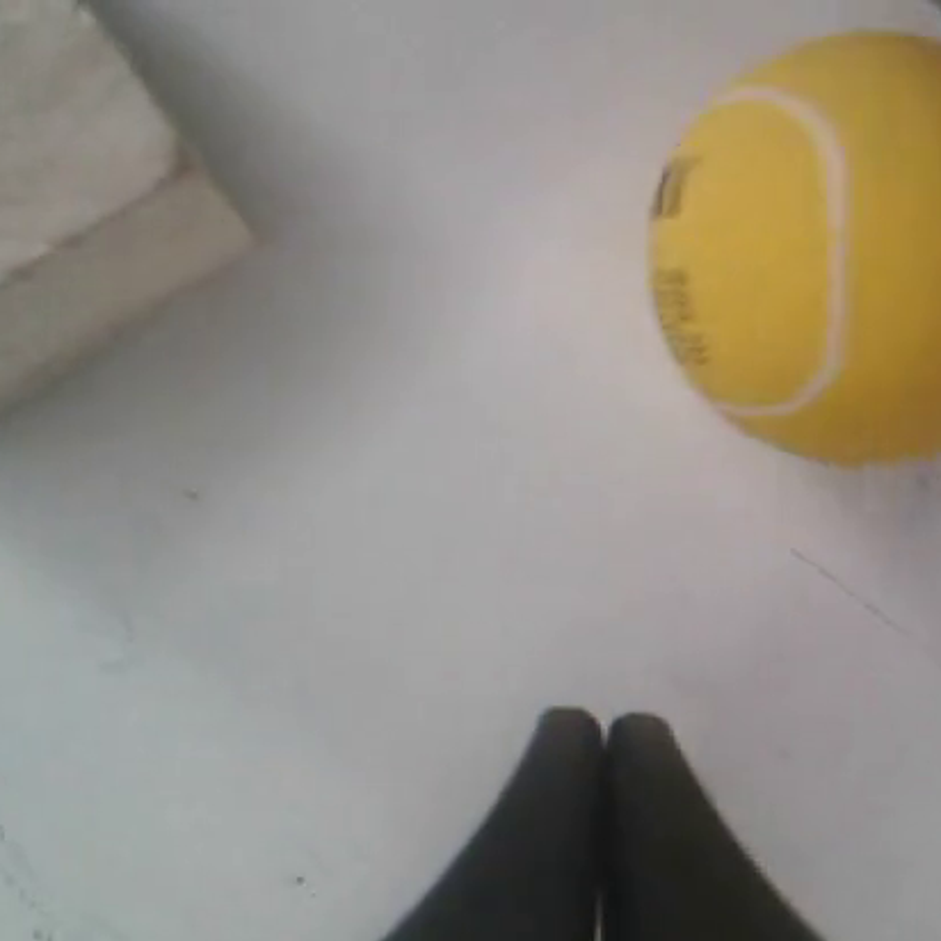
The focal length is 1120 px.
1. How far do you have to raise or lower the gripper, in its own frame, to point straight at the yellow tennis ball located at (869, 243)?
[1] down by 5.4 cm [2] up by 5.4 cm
[2] up by 5.4 cm
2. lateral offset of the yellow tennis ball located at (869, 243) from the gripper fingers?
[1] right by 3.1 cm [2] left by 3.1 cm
[1] right by 3.1 cm
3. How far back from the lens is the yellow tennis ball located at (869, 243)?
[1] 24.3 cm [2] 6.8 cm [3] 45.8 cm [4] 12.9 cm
[4] 12.9 cm
